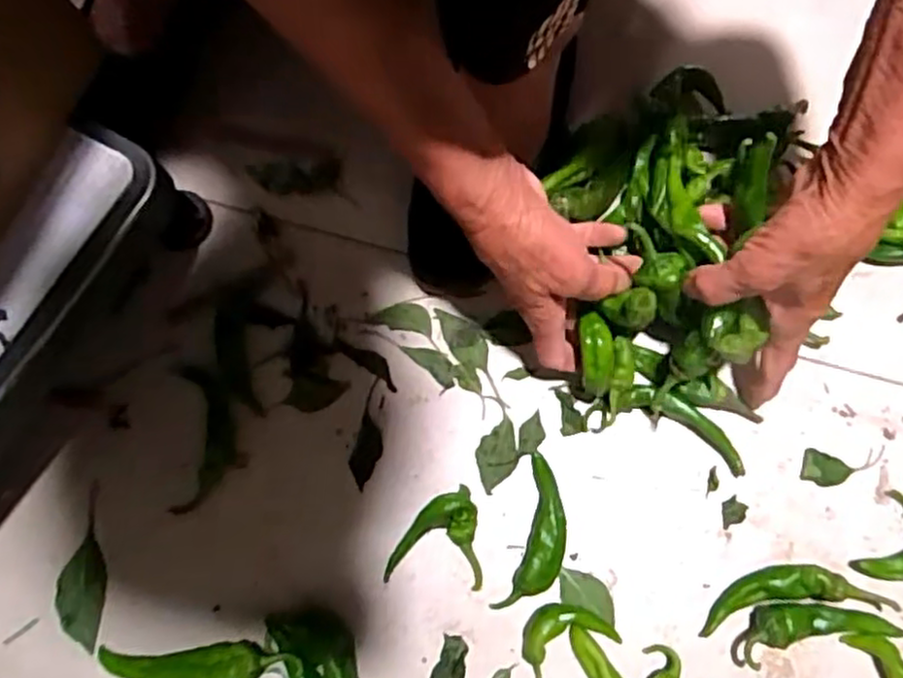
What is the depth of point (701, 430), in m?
0.466
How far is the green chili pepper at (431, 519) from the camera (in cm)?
45.8
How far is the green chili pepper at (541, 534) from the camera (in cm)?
45.6
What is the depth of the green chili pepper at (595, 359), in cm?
44.6
